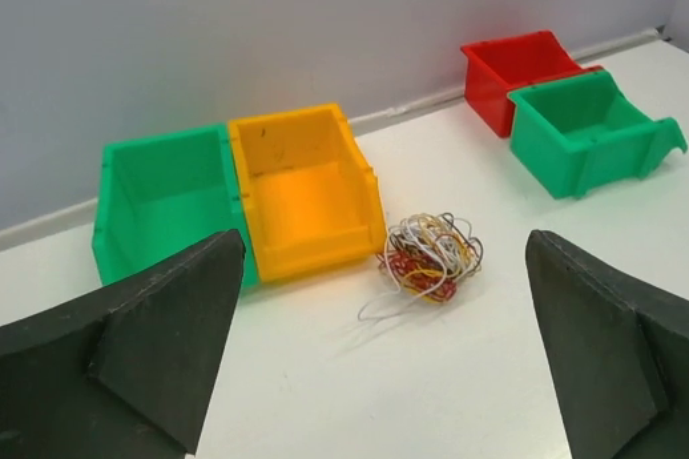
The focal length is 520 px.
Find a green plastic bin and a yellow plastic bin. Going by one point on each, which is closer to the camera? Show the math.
Green plastic bin: at (581, 149), depth ≈ 52.0 cm
Yellow plastic bin: at (310, 194), depth ≈ 57.4 cm
Compare the depths: 52.0 < 57.4
Answer: green plastic bin
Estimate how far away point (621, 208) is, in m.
0.57
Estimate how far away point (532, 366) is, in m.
0.42
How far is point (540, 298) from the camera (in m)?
0.14
